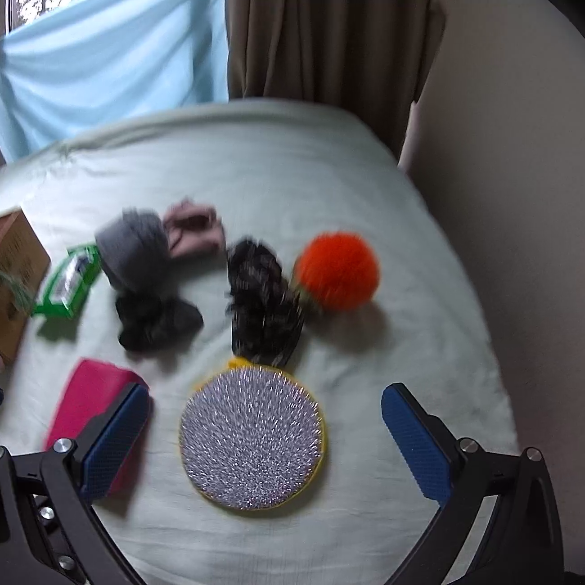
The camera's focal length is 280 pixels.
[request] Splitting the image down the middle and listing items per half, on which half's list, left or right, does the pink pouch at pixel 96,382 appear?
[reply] Left
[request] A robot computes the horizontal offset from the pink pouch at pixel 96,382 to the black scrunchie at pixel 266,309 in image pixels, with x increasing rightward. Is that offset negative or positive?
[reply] Positive
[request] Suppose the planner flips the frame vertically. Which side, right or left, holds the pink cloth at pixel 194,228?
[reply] Left
